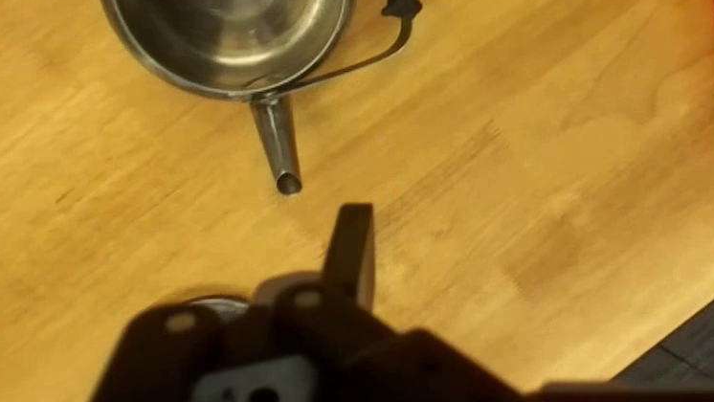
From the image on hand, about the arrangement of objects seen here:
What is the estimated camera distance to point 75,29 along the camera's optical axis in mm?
367

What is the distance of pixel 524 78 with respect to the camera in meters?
0.410

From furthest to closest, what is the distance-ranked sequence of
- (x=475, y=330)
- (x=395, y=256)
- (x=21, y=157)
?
(x=475, y=330)
(x=395, y=256)
(x=21, y=157)

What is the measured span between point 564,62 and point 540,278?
0.145 meters

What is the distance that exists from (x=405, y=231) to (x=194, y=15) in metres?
0.175

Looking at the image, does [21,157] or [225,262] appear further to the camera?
[225,262]

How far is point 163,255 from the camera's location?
0.418 meters

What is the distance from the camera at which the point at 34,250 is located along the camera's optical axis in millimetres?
406

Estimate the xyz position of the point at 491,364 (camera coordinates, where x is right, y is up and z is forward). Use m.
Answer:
(0.093, -0.112, 0.482)

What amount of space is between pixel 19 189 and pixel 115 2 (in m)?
0.144

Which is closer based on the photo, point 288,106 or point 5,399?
point 288,106

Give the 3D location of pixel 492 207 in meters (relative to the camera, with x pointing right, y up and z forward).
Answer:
(0.086, -0.004, 0.438)

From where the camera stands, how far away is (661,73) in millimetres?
422

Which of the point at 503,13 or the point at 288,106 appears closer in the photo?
the point at 288,106

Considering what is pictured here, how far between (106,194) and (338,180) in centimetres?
12.5

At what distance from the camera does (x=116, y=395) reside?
0.097 m

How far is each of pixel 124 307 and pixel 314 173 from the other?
0.132 meters

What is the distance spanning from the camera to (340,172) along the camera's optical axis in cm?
41.5

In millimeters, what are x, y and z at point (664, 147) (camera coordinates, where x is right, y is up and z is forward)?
(202, 35, 442)

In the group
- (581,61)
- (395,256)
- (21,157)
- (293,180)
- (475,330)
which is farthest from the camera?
(475,330)

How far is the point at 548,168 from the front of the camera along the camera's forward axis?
0.435m

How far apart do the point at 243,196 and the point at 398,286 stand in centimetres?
11.3

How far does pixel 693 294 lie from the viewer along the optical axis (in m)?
0.489
